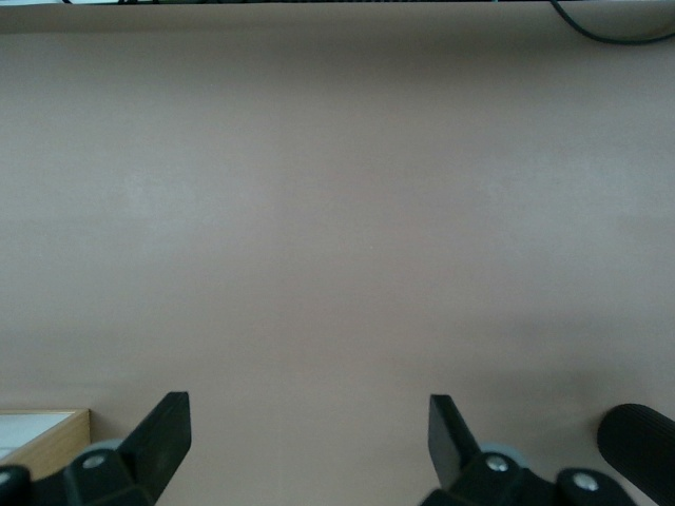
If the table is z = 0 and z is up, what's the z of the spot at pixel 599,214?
about 0.000 metres
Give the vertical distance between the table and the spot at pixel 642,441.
about 0.074 metres
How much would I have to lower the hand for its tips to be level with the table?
about 0.384 metres
